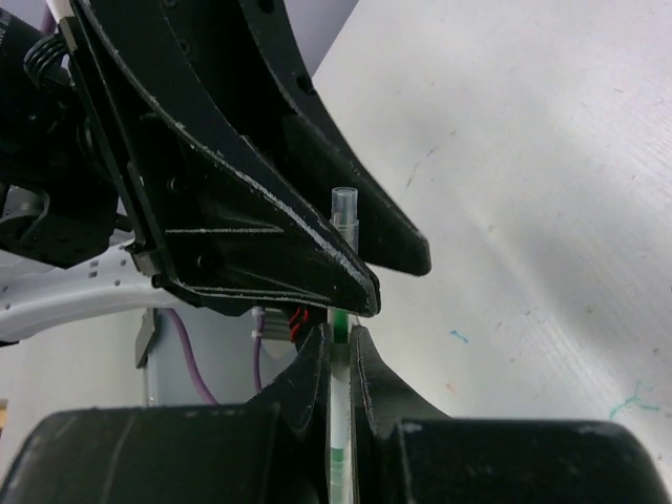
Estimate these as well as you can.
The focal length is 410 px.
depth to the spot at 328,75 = 20.1 in.
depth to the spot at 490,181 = 11.8 in.
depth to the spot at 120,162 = 5.5 in.
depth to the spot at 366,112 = 17.0 in.
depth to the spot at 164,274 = 6.2 in.
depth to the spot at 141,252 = 6.1 in.
